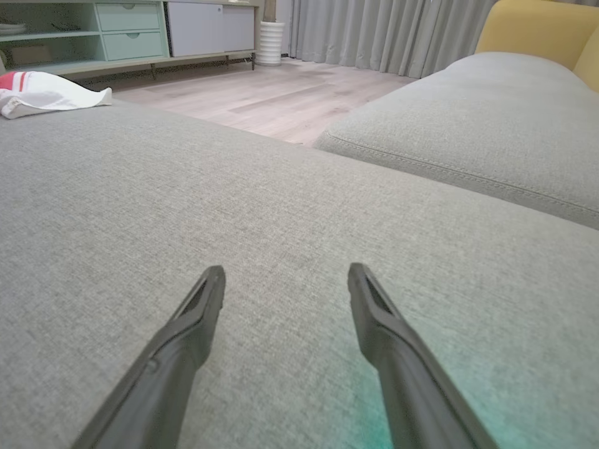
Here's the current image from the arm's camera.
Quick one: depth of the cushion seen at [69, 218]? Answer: 15.1cm
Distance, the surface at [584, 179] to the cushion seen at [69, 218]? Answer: 49.7cm
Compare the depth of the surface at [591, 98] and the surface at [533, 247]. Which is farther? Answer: the surface at [591, 98]
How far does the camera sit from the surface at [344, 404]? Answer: 8.8cm
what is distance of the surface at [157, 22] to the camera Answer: 195.9cm
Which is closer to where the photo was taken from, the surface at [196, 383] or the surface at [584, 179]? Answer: the surface at [196, 383]
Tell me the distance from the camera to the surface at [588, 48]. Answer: 177.3cm
